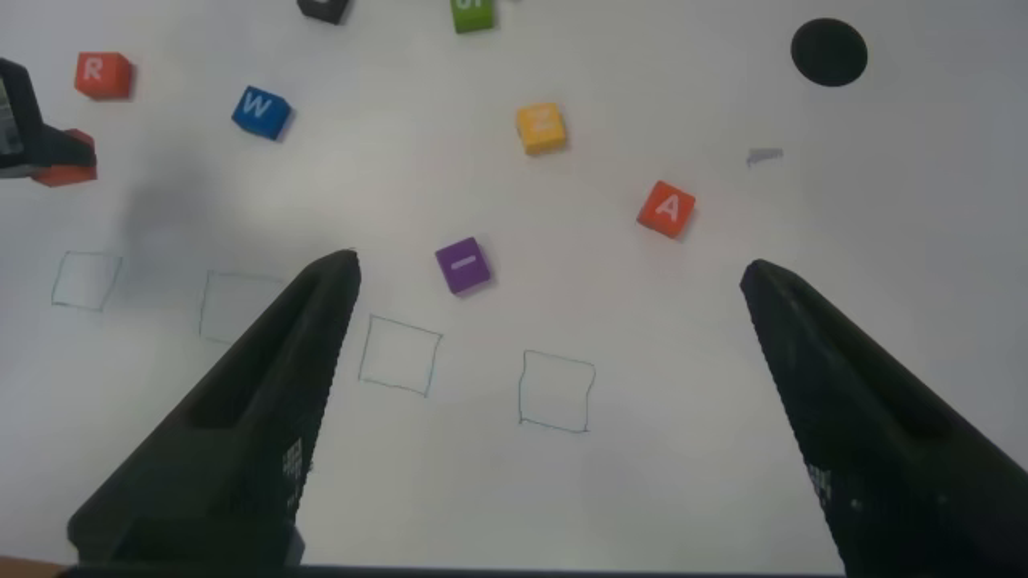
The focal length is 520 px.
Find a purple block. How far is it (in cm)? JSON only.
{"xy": [461, 262], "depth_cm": 35.9}
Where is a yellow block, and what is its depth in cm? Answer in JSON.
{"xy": [540, 122], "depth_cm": 37.6}
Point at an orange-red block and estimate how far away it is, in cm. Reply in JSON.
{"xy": [81, 175], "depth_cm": 32.3}
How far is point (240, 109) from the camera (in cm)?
37.9
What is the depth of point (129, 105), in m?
0.399
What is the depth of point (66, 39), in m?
0.411
